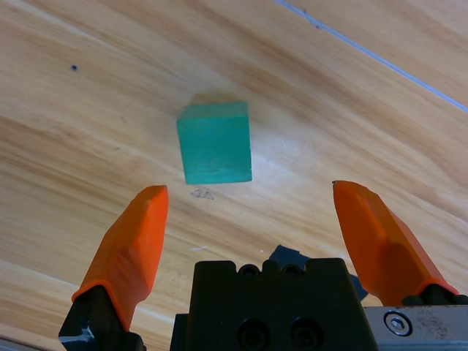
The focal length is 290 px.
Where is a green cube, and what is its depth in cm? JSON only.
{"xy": [214, 142], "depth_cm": 16.4}
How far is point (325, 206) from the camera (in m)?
0.226
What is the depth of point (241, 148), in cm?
16.5
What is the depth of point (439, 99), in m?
0.187
